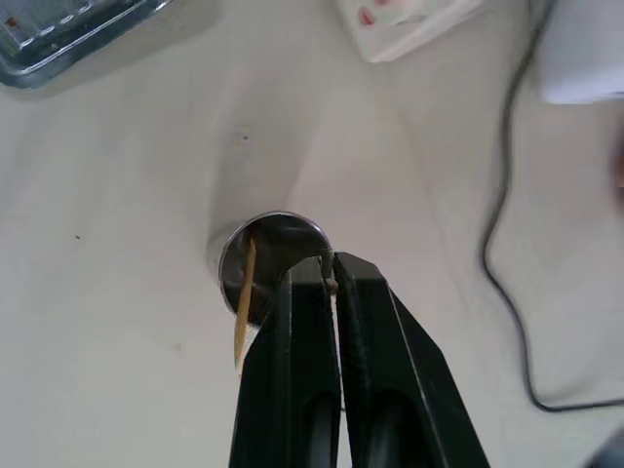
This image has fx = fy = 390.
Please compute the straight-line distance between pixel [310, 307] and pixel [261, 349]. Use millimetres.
roughly 11 mm

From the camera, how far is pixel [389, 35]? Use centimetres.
roughly 25.1 cm

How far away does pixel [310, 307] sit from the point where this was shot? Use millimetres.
roughly 70 mm

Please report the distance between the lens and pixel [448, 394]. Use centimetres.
roughly 6.0 cm

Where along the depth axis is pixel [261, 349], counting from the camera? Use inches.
roughly 2.6 in

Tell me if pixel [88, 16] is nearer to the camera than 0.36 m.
yes

